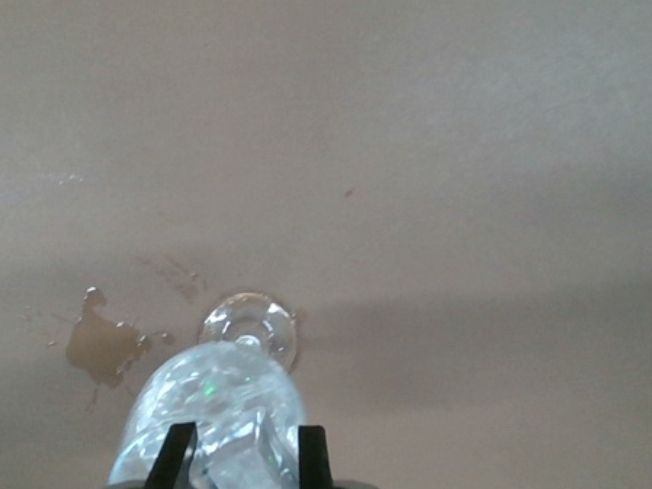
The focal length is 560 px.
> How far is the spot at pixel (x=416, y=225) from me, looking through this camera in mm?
383 mm
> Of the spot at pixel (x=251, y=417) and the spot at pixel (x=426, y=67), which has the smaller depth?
the spot at pixel (x=251, y=417)
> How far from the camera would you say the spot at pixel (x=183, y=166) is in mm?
371 mm
